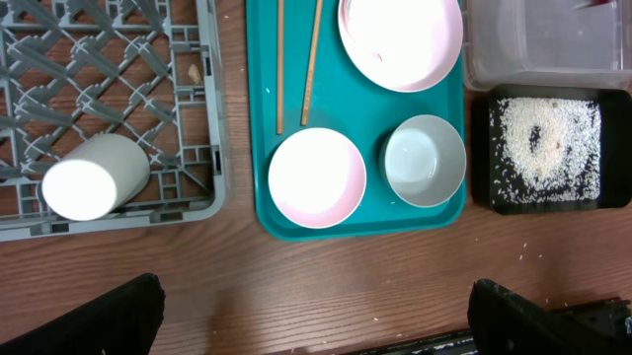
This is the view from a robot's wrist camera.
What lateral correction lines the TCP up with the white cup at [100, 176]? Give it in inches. Left: 7.3 in
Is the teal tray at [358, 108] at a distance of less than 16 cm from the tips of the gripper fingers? No
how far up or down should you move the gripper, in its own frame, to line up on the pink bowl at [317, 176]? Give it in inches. Down: 4.2 in
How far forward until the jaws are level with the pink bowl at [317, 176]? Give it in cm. About 30.1 cm
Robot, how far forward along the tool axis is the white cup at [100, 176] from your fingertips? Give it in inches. About 6.8 in
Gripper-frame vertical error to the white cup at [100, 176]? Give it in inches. Down: 1.8 in
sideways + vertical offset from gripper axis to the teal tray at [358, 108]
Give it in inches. Right: 2.3 in, then down: 1.4 in
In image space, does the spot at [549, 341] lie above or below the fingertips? Below
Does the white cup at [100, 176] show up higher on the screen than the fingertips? Yes
